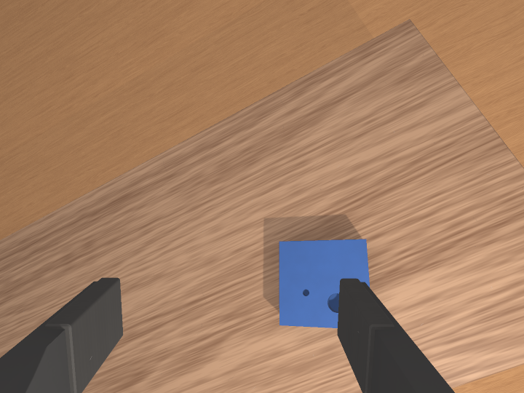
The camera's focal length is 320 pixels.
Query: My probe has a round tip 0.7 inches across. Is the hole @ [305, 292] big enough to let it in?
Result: no
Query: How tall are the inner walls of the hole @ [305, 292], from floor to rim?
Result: 0.5 inches
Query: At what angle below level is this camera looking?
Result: 67 deg
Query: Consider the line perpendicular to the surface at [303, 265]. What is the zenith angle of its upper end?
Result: 0 deg
